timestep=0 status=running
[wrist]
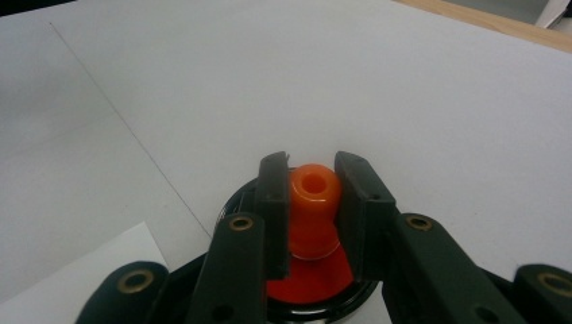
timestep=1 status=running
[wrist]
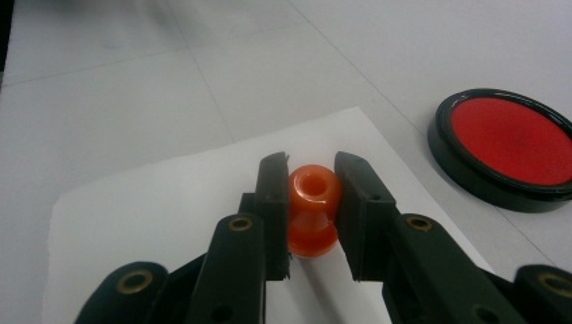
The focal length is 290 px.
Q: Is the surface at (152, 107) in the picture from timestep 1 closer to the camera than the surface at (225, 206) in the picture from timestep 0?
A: no
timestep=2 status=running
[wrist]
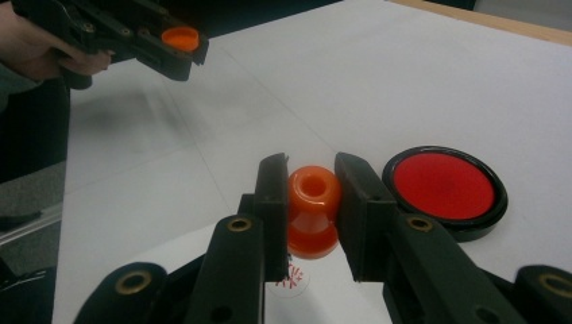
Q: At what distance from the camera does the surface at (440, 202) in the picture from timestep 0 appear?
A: roughly 14.0 centimetres
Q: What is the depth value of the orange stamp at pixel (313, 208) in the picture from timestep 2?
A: roughly 8.2 centimetres
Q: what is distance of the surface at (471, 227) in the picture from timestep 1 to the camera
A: roughly 12.3 centimetres
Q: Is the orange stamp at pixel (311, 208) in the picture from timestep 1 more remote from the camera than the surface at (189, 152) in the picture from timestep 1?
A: no
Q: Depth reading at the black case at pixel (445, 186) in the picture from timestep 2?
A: roughly 17.6 centimetres
